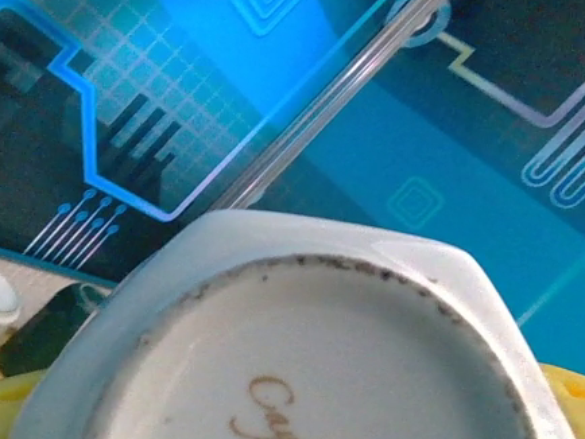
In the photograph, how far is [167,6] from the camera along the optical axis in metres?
0.676

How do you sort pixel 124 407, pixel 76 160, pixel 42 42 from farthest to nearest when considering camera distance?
pixel 76 160 → pixel 42 42 → pixel 124 407

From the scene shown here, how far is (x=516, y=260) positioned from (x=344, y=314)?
82.2cm

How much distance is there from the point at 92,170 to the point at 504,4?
2.502 feet

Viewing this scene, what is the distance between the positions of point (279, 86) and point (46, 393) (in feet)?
2.909

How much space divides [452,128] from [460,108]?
0.040 meters

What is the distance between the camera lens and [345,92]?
987 millimetres

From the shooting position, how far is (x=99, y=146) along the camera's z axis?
2.461 feet

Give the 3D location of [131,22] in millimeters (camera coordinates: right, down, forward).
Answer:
(-206, -252, 657)

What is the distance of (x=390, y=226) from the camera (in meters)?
0.897

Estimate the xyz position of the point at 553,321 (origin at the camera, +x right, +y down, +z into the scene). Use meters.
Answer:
(0.374, 0.146, 0.762)

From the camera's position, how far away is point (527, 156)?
84.1cm

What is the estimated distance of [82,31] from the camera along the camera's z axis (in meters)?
0.624

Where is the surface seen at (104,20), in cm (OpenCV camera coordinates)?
(-23.2, -24.6, 63.3)

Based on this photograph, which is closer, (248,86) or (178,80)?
(178,80)

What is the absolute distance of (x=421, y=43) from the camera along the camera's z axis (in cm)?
97.4

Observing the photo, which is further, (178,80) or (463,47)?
(463,47)

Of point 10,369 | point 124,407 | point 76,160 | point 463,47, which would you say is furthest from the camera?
point 463,47

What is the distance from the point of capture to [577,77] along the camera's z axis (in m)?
0.845

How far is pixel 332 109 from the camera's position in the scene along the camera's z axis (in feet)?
3.255

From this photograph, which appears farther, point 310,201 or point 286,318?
point 310,201

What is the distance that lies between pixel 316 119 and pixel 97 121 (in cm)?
41.6

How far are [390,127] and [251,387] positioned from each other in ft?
3.058
